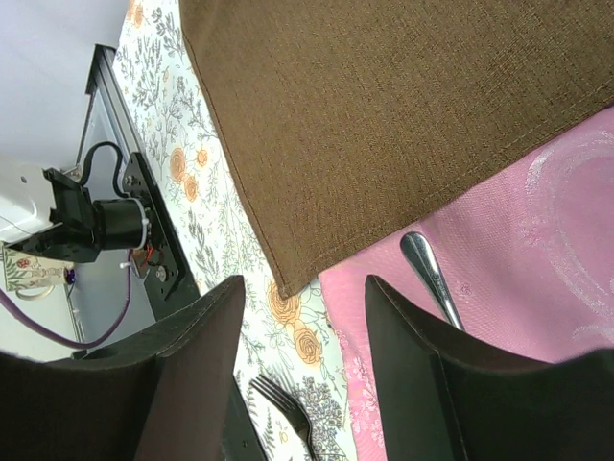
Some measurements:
viewer distance to point [491, 204]: 18 centimeters
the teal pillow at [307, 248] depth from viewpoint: No teal pillow visible
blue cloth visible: No
fork pixel: [286, 401]
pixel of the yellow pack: Not found
camera-to-point [367, 298] distance: 14 centimeters
